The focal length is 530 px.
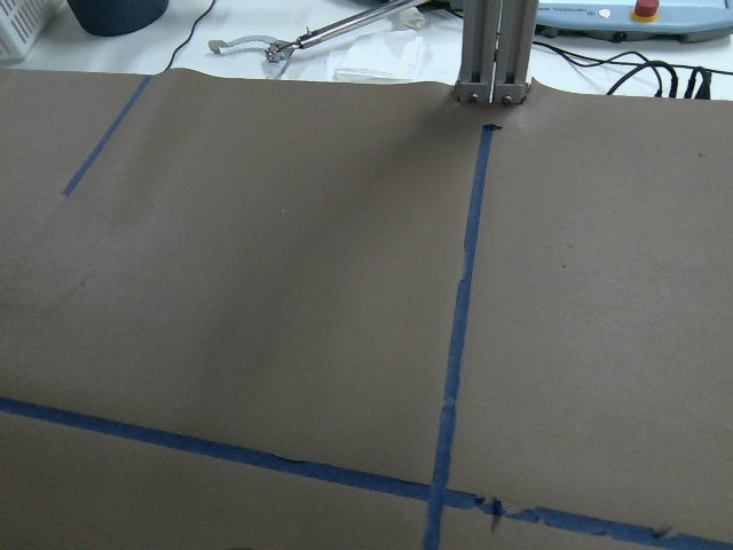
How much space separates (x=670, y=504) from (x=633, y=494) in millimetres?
20

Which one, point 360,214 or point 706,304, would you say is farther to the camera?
point 360,214

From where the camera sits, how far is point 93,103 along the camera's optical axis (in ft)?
1.995

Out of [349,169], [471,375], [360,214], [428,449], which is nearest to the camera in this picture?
[428,449]

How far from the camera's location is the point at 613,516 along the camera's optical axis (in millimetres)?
312

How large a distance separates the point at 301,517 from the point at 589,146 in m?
0.395

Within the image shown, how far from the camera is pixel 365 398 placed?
371 mm

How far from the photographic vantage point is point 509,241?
434 millimetres

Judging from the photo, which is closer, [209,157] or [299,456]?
[299,456]

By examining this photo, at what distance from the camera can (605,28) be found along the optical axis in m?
0.714

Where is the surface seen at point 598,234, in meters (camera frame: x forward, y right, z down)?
(0.429, 0.186, -0.032)

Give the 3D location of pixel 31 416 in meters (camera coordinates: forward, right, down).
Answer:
(0.390, -0.248, 0.106)

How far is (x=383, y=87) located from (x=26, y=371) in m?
0.423

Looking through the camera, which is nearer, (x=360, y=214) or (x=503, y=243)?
(x=503, y=243)

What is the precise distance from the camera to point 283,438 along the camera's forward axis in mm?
360

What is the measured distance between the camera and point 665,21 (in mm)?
699

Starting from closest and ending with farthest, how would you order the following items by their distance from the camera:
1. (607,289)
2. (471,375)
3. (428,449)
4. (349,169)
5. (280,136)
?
(428,449) < (471,375) < (607,289) < (349,169) < (280,136)

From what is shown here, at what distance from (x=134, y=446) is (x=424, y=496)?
202 mm

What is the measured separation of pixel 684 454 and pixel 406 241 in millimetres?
246

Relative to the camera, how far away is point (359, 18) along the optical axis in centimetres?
78.7

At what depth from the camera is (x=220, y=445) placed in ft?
1.189

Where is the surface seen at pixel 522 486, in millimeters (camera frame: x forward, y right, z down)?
(327, 96, 132)

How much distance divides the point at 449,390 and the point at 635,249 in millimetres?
190
